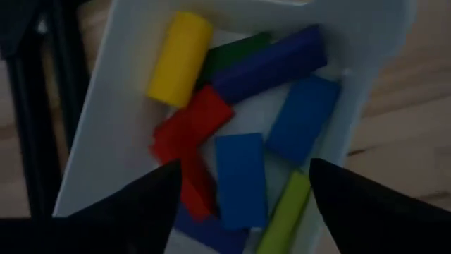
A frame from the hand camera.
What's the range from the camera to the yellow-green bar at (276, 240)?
0.155 meters
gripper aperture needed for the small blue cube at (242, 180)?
0.028 meters
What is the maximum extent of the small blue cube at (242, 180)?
0.055 meters
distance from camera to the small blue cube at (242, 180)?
0.138 meters
